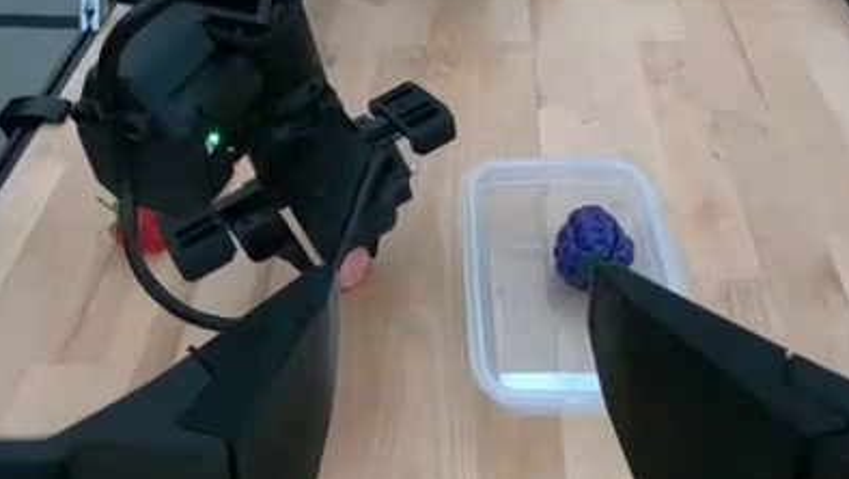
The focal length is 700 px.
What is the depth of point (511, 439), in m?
0.392
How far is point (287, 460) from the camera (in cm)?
7.5
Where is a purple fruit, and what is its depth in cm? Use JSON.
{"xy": [595, 244], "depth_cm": 42.4}
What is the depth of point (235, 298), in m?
0.463
